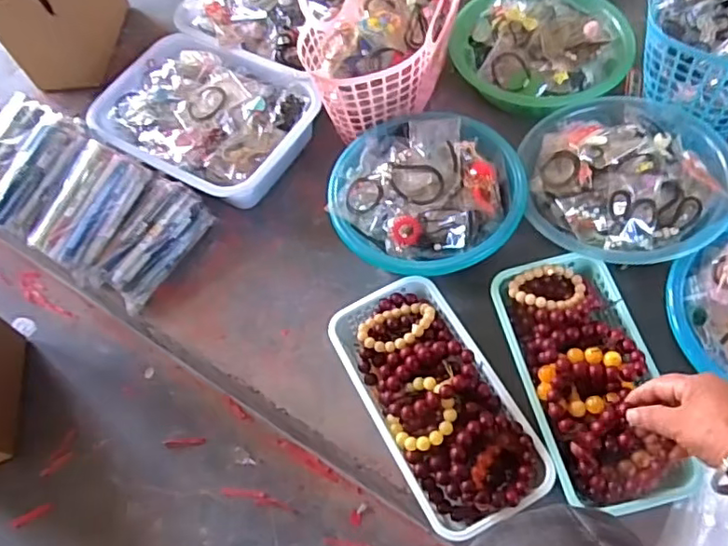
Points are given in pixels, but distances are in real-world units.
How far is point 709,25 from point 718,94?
84 mm

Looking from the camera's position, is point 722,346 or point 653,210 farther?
point 653,210

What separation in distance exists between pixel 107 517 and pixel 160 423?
136 millimetres

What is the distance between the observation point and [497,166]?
0.712 meters

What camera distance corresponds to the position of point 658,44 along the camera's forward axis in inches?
26.97

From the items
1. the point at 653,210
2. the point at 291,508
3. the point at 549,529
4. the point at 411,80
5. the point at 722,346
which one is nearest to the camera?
the point at 549,529

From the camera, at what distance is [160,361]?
91.0 cm

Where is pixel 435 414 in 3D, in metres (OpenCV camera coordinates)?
(0.072, 0.141, 0.585)

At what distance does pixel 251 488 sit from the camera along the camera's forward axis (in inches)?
31.83

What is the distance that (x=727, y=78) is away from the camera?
0.648 m

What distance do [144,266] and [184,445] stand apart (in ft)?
0.884

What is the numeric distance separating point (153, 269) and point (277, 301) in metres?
0.160

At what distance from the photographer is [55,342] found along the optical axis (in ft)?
3.103

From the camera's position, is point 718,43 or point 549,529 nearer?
point 549,529

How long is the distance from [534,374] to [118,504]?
1.917ft

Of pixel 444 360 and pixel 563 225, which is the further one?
pixel 563 225

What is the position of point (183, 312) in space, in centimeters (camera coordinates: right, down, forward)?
(-22.3, 5.0, 74.6)

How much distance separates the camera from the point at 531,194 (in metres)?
0.700

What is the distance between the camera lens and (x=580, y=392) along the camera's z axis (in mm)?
584

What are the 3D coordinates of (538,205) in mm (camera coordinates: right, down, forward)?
(205, -78, 694)

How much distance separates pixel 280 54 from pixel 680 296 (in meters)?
0.599

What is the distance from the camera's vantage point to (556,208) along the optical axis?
2.205 ft

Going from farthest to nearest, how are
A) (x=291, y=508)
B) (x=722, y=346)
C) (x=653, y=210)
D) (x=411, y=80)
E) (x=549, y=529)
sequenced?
(x=291, y=508) → (x=411, y=80) → (x=653, y=210) → (x=722, y=346) → (x=549, y=529)
